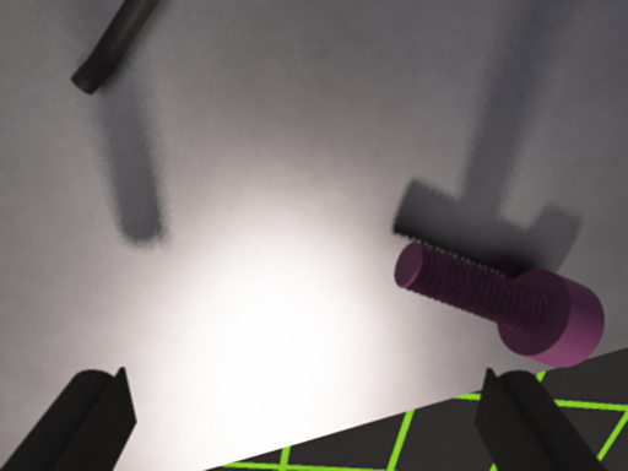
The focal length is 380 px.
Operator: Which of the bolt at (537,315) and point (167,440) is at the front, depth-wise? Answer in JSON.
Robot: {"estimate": "bolt at (537,315)"}
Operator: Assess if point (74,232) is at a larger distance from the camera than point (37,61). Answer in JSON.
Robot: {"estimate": true}
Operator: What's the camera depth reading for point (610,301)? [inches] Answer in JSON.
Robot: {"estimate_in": 5.9}
